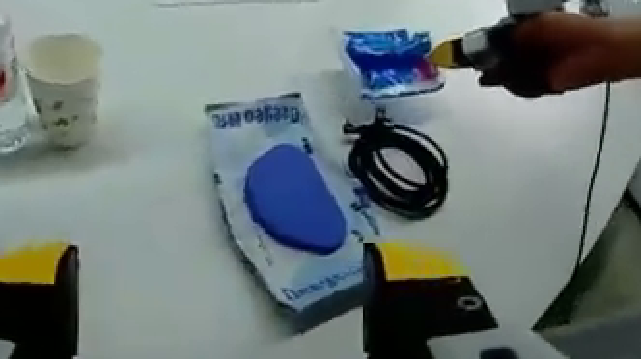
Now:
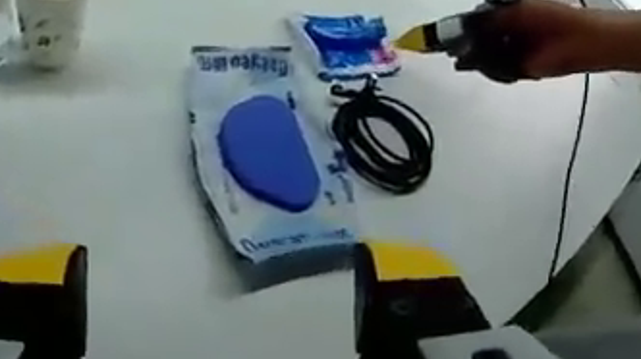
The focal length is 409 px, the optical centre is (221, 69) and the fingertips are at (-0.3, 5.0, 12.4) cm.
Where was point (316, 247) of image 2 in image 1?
[351, 287]
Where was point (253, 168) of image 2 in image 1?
[282, 218]
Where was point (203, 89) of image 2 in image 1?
[222, 148]
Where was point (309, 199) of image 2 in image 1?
[339, 240]
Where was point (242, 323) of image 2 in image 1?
out of view
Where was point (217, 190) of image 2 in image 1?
[251, 245]
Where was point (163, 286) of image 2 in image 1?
[204, 338]
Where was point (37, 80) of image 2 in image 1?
[59, 158]
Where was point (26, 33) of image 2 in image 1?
[42, 115]
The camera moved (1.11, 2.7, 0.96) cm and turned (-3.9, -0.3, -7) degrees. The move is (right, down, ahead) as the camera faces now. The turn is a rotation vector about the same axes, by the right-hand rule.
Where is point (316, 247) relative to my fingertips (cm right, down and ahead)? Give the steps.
In image 1: (351, 287)
Lens distortion: too large to triangulate
Estimated depth ≈ 23.9 cm
Right of the camera ≈ 6.1 cm
Down from the camera ≈ 11.5 cm
From the fingertips = (right, down, depth) − fingertips = (6.1, 11.5, 23.9) − (-0.3, 5.0, 12.4) = (6.4, 6.5, 11.5) cm
Would closing now pinch that exact spot? no
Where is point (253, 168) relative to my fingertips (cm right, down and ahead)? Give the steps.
In image 1: (282, 218)
Lens distortion: too large to triangulate
Estimated depth ≈ 29.9 cm
Right of the camera ≈ 2.4 cm
Down from the camera ≈ 7.5 cm
From the fingertips = (right, down, depth) − fingertips = (2.4, 7.5, 29.9) − (-0.3, 5.0, 12.4) = (2.7, 2.5, 17.5) cm
Would closing now pinch that exact spot? no
